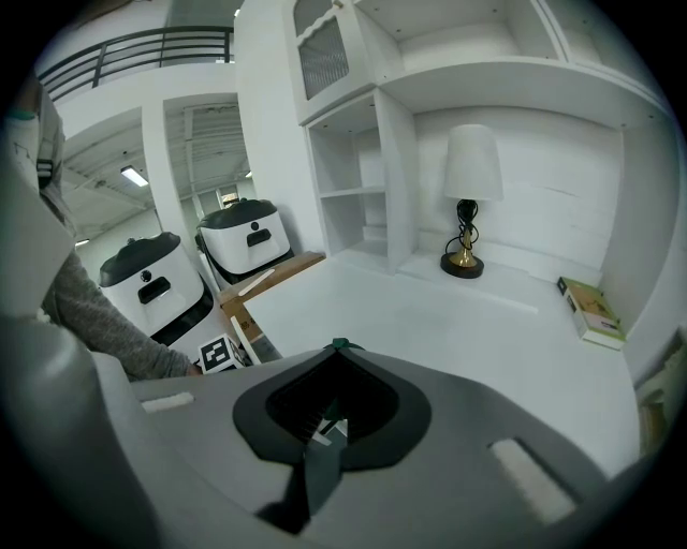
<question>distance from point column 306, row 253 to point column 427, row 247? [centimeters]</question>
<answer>71.9 cm.</answer>
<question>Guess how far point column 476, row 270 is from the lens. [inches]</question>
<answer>14.7 in.</answer>
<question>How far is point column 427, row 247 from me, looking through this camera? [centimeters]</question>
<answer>56.9 cm.</answer>
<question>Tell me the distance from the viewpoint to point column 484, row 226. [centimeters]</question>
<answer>41.3 cm.</answer>
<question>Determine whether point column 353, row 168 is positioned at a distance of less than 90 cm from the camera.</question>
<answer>Yes.</answer>
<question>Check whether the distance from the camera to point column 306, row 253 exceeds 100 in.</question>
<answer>No.</answer>
